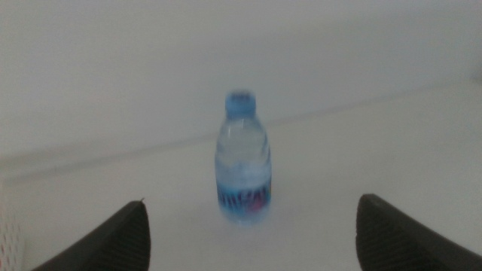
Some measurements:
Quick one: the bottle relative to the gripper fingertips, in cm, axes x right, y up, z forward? -0.9, -5.0, 27.3
